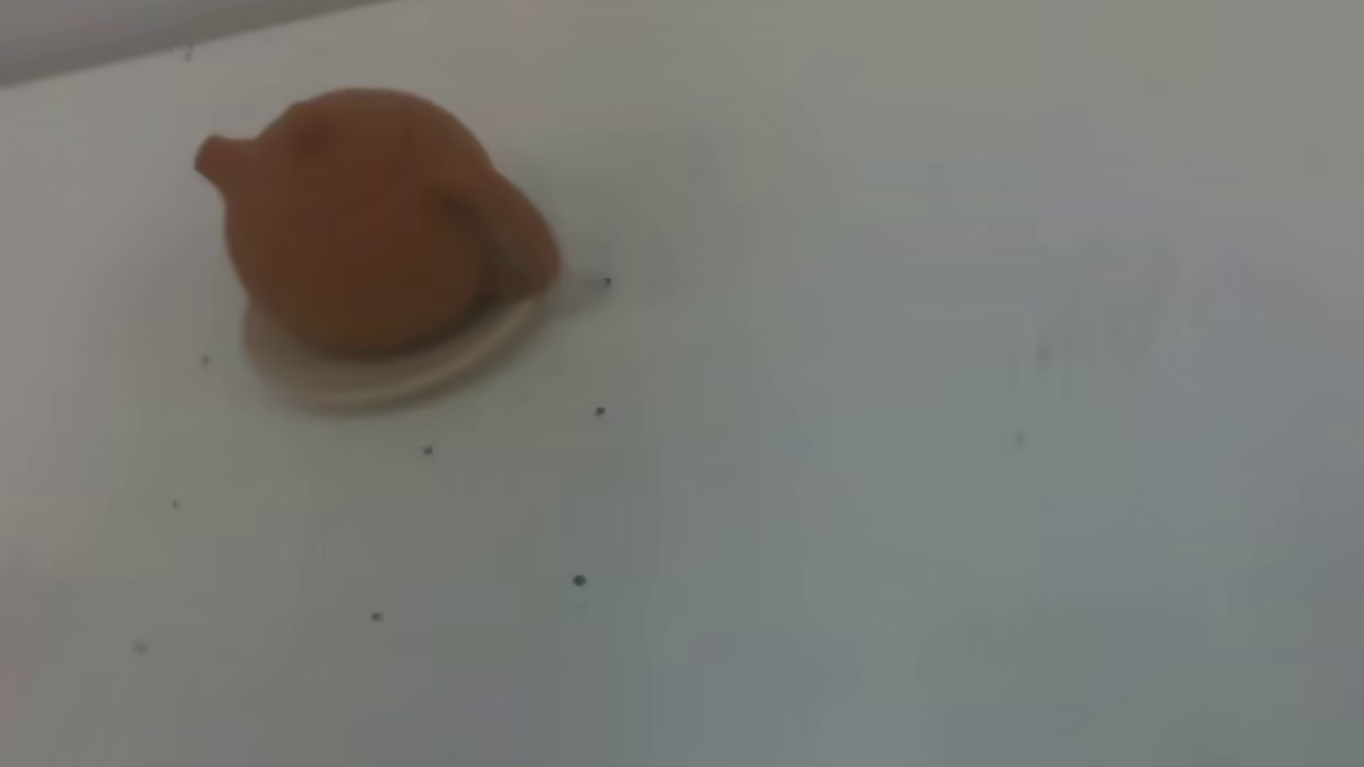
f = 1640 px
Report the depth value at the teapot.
~50.3 cm.
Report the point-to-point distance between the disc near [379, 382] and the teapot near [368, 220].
~5.9 cm.
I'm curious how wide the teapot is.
~8.6 cm.
